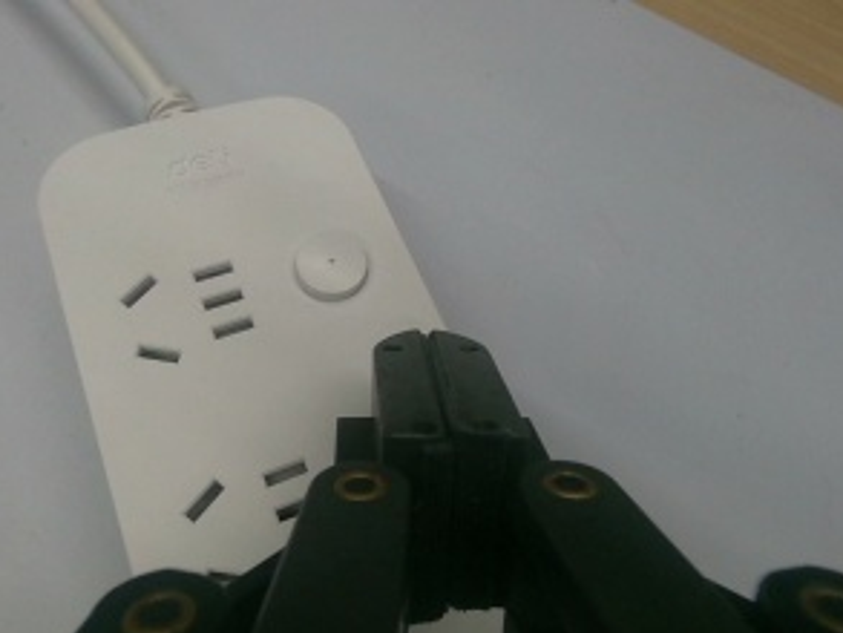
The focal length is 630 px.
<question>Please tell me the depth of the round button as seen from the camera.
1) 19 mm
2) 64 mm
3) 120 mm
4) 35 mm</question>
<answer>3)</answer>
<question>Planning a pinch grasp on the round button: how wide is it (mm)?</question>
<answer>14 mm</answer>
